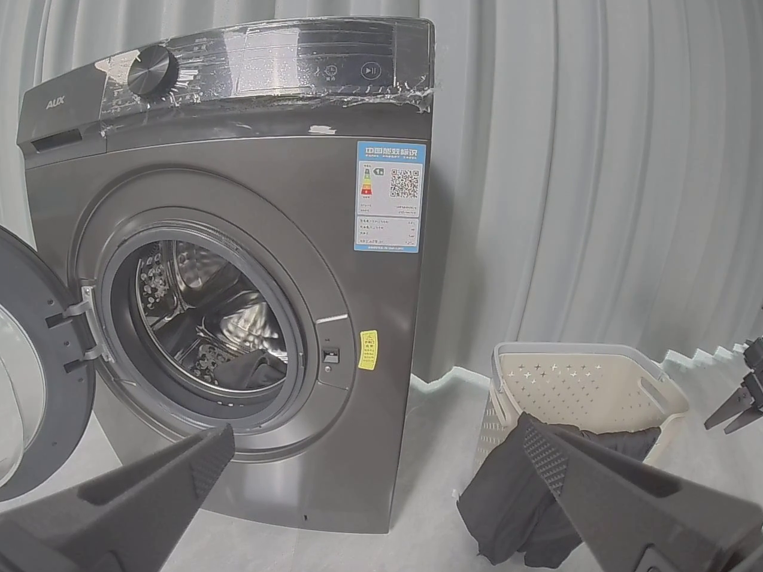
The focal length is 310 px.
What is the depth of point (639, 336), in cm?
95.2
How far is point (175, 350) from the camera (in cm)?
56.6
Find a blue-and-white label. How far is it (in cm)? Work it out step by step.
Location: (391, 169)
Edge pixels: (387, 251), (392, 142)
Apparent size = √((392 - 387)² + (251 - 142)²) = 109 px
Actual size ≈ 10.8 cm
Depth = focal length · actual size / apparent size = 310 · 10.8 / 109 = 30.7 cm
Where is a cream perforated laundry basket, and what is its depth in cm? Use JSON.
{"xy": [590, 386], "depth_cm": 62.8}
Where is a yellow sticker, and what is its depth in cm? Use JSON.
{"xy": [367, 360], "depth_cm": 36.7}
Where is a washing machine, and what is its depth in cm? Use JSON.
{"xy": [227, 188], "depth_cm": 31.1}
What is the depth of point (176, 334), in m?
0.605
